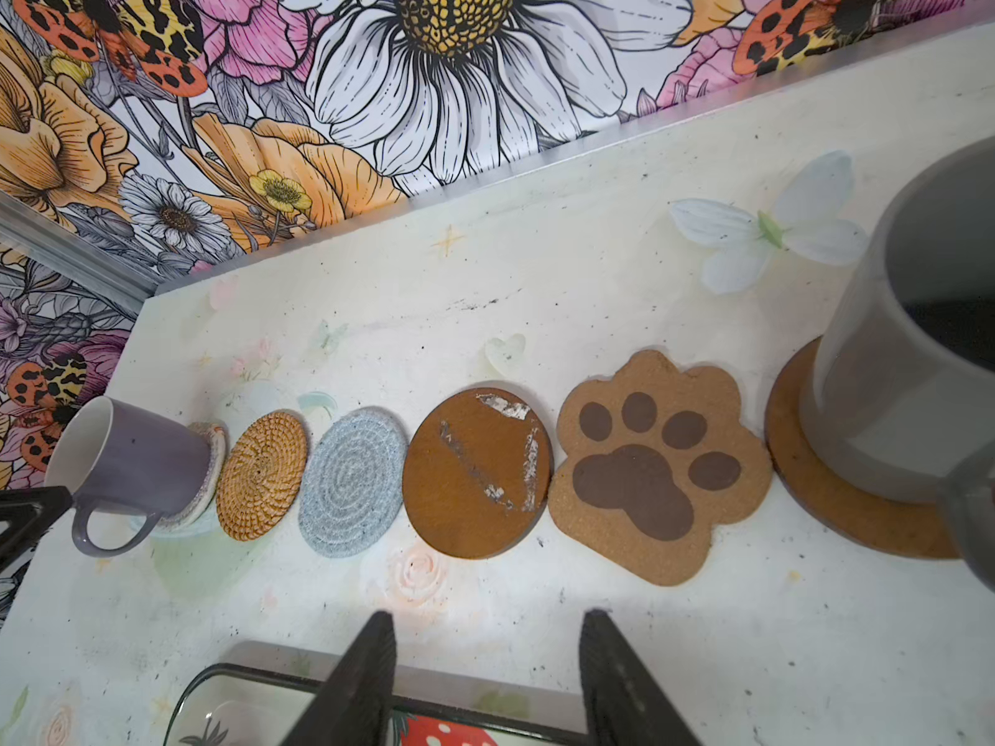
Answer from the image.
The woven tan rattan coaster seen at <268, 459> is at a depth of 14.9 inches.
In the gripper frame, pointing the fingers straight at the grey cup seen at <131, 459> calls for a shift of 11.3 inches left and 4.4 inches down.
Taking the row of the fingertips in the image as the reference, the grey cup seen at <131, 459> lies above it.
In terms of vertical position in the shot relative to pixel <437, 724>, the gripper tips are further up.
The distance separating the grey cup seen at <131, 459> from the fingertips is 15.1 inches.
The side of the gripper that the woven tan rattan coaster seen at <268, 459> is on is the left.
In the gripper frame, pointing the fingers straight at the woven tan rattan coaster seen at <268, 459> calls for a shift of 7.6 inches left and 5.2 inches down.
